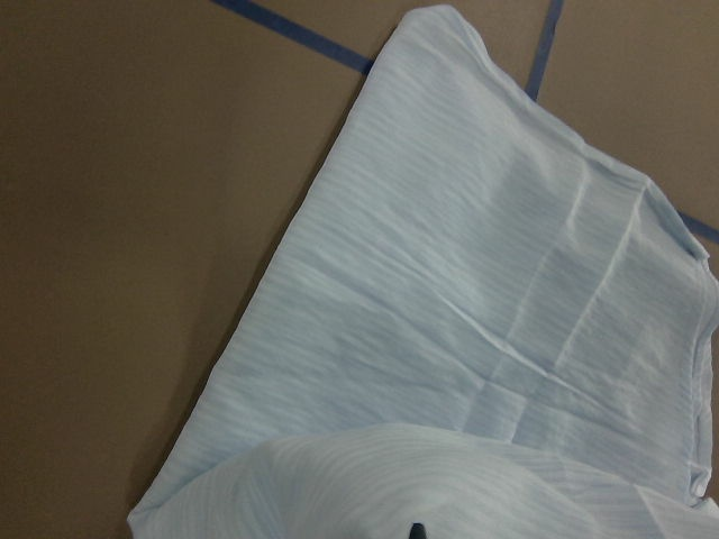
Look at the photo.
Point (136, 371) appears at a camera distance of 27.2 centimeters.
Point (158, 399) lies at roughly 27.5 centimeters from the camera.
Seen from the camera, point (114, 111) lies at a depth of 27.2 centimeters.
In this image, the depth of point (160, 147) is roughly 27.8 centimeters.
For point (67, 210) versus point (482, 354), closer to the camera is point (67, 210).
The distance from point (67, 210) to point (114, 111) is 5.6 centimeters.
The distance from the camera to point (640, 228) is 36.2 centimeters.
